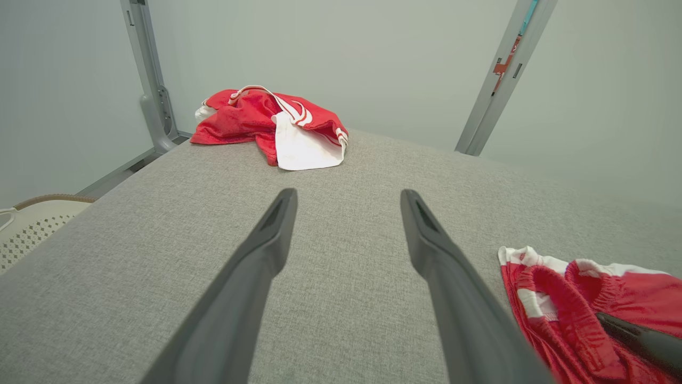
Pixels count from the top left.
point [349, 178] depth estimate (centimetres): 33.5
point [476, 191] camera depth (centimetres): 35.1
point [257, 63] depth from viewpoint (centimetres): 74.4
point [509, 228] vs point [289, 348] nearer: point [289, 348]
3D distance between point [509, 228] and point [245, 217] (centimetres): 29.1
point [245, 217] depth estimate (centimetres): 26.3
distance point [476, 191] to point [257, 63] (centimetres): 67.8
